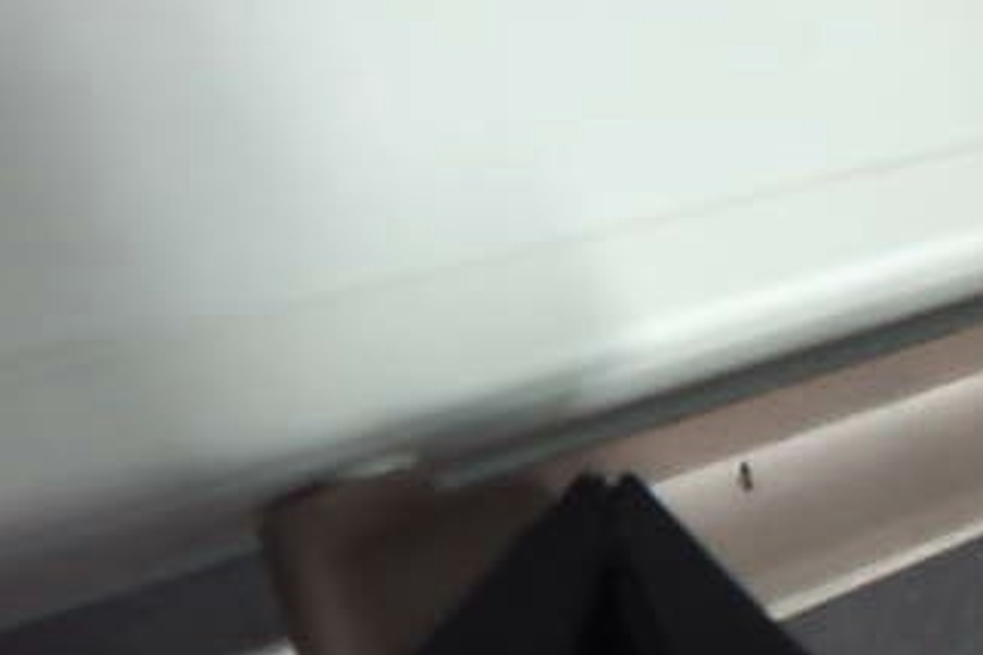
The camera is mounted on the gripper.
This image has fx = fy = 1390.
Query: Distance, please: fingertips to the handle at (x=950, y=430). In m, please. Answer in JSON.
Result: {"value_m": 0.050}
